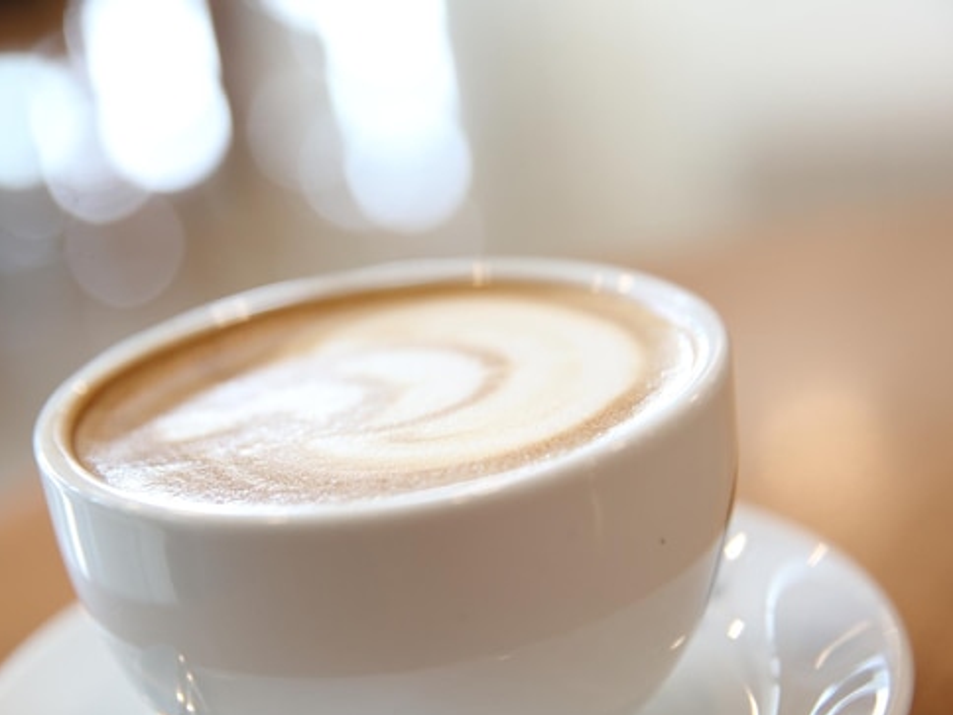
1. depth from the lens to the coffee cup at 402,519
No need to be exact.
Roughly 26 centimeters from the viewpoint.
